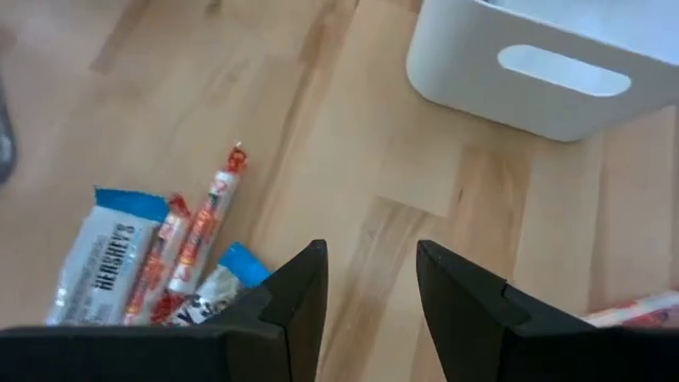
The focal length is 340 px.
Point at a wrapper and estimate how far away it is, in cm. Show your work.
Location: (104, 259)
Edges: (73, 247), (137, 274)
Size in pixels = sqrt((137 - 73)^2 + (274 - 247)^2) = 69 px
Actual size ≈ 3.2 cm
Distance from the camera = focal length * actual size / size in pixels = 340 * 3.2 / 69 = 15.8 cm
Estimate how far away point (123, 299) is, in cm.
15.3
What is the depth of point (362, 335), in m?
0.170
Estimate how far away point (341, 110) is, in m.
0.200
